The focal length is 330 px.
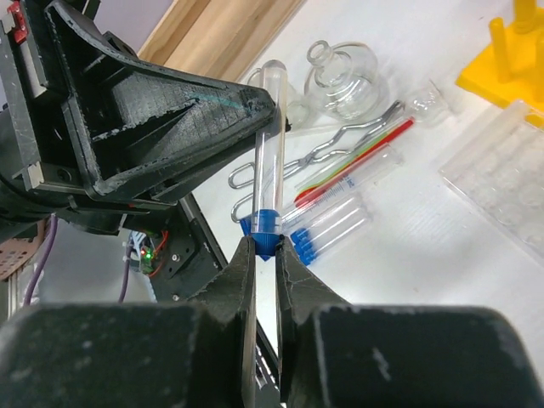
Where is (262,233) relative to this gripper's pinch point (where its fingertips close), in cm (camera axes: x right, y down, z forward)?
(-0.2, -0.6, -1.8)

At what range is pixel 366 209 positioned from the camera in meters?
0.32

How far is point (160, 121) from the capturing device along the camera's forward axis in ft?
0.47

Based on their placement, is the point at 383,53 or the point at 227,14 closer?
the point at 383,53

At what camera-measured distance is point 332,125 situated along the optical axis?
14.78 inches

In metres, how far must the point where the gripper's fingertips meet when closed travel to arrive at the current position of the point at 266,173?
0.03

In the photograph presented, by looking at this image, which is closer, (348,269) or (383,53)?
(348,269)

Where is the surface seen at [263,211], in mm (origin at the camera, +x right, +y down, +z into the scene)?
(-4, 2, 134)

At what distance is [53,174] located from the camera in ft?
0.42

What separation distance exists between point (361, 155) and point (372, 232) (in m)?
0.08

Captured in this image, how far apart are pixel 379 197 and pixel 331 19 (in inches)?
10.08

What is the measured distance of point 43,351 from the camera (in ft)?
0.10

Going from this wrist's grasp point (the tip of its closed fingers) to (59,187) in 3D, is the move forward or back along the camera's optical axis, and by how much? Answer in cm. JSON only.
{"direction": "back", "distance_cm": 1.8}

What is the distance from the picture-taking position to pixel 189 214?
0.48m

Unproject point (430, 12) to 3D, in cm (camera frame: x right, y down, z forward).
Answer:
(16.5, -20.1, 34.1)

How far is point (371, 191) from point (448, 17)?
0.19 meters

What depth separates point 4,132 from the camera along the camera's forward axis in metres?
0.16

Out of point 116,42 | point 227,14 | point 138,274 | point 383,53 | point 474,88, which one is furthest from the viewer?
point 227,14

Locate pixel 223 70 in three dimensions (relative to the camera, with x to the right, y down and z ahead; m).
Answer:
(-0.072, -0.200, 0.494)

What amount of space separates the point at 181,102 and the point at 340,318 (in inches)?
5.17

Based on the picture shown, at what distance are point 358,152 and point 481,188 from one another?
0.12m

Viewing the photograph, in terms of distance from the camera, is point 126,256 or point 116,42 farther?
point 126,256

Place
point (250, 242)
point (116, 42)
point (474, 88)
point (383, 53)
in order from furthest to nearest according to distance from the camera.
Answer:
point (383, 53), point (474, 88), point (116, 42), point (250, 242)

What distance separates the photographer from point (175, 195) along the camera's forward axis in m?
0.17

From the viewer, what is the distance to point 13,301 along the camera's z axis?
768mm

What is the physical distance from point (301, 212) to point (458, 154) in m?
0.16

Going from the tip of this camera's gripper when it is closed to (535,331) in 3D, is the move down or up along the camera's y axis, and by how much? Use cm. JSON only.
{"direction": "down", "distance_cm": 7.0}
